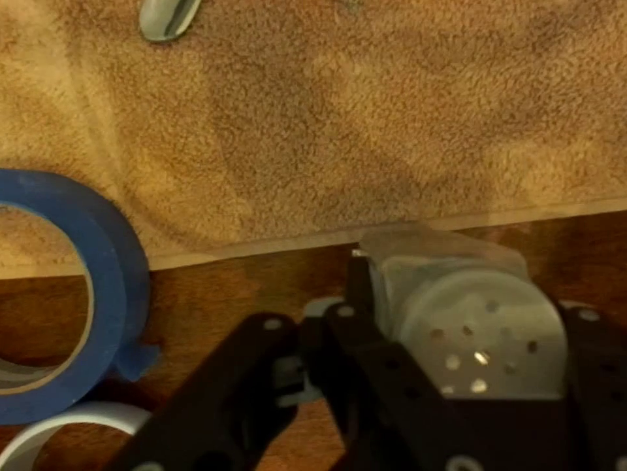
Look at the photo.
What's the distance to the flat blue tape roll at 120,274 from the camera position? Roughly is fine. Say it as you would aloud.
Two hundred one millimetres.
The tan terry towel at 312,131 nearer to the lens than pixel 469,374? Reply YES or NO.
NO.
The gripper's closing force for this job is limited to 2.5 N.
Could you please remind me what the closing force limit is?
2.5 N
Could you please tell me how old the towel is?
I'm sorry, but the photo can't show how old the towel is.
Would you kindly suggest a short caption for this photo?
Gripper above a cloth-covered wooden surface
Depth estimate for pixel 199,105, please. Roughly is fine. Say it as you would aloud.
Two hundred twenty-one millimetres.
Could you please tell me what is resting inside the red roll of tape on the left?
The roll of tape on the left is actually blue, not red.
